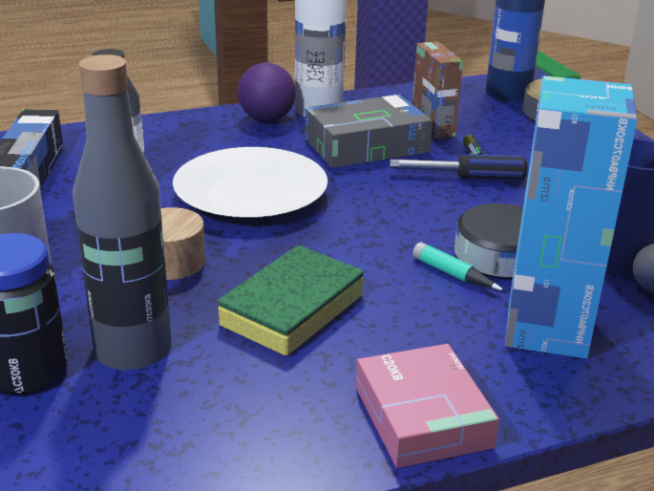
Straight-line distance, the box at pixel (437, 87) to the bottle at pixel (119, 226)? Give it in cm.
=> ~51cm
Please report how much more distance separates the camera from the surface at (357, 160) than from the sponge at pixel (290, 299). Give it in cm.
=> ~27cm
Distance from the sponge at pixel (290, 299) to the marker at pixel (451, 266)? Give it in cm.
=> ~16cm
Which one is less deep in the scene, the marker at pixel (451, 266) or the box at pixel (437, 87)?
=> The marker
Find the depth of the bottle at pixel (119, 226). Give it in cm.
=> ~63cm
